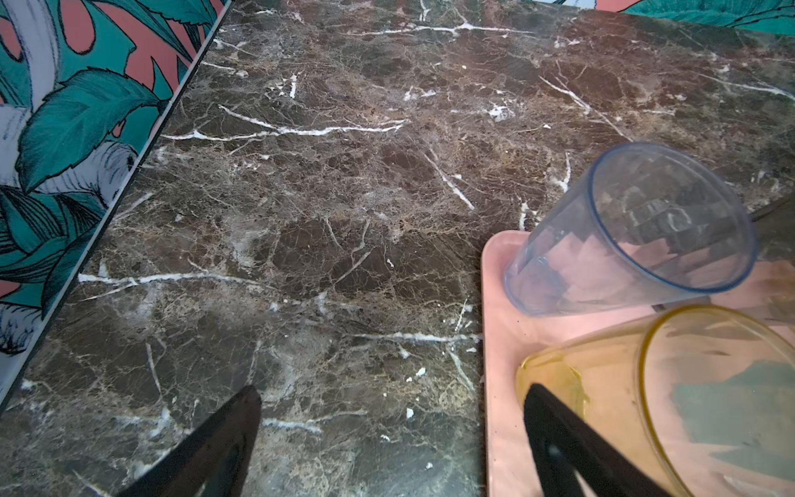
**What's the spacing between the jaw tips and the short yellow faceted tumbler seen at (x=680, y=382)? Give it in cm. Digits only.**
18.0

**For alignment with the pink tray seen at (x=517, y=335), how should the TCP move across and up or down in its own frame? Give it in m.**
right 0.119 and down 0.098

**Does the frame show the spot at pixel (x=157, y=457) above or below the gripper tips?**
below

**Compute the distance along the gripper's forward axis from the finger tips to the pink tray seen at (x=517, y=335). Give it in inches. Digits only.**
5.0

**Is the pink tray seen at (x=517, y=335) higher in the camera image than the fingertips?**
yes

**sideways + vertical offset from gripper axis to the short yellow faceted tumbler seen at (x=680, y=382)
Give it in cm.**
right 16.6 and down 5.0

